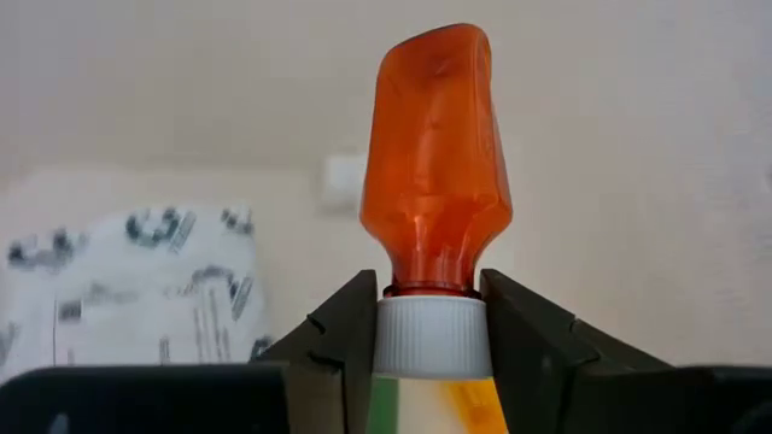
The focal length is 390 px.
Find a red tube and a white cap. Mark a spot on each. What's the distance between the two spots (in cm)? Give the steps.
Red tube: pixel (437, 157), depth ≈ 9.7 cm
White cap: pixel (431, 335), depth ≈ 8.4 cm
Gap in the image plane ≈ 4.1 cm
Depth gap = 9.7 − 8.4 = 1.3 cm
Straight-line distance = √(gap in the image plane² + depth gap²) = √(4.1² + 1.3²) = 4.3 cm
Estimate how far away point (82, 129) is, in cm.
26.0
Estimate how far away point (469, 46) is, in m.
0.10
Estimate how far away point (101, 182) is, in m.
0.25
